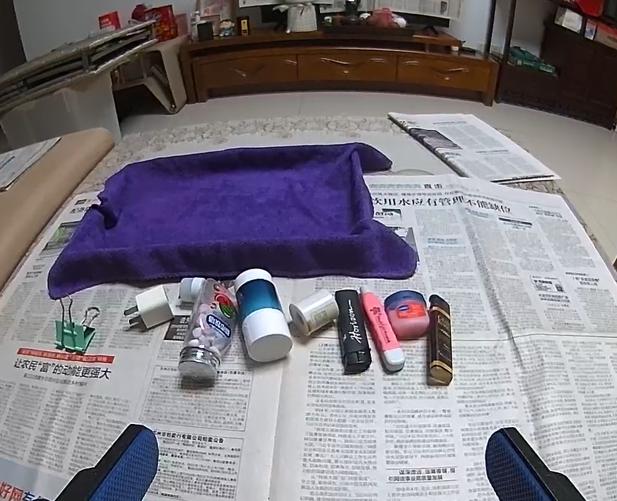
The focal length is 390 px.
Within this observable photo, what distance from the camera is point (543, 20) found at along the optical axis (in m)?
1.962

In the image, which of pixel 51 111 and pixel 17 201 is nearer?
pixel 17 201

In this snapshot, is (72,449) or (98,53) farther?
(98,53)

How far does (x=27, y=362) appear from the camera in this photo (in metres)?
0.303

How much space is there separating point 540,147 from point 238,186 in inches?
69.82

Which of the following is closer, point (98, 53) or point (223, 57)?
point (98, 53)

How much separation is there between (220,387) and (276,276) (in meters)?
0.127

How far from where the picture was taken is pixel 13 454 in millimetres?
227

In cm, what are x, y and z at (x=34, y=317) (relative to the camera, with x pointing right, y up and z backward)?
(-30.7, -6.0, -34.9)

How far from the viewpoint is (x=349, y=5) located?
6.231 feet

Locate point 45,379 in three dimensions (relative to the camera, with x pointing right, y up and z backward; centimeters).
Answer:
(-25.1, -10.9, -28.8)

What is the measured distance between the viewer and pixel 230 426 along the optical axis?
255mm

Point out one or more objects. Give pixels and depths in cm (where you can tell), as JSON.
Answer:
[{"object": "newspaper-covered bench", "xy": [440, 455], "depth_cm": 22.9}, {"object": "teal-and-white bottle", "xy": [259, 317], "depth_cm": 28.9}, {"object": "purple towel", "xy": [227, 217], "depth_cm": 44.6}, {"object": "clear pill bottle", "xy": [207, 332]}, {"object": "white charger plug", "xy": [151, 309], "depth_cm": 32.0}]

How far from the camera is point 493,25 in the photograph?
80.53 inches

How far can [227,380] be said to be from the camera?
28.6 cm

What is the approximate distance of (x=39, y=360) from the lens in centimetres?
30.5

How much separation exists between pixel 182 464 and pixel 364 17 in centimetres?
223.0

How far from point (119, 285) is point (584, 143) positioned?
2.404 metres
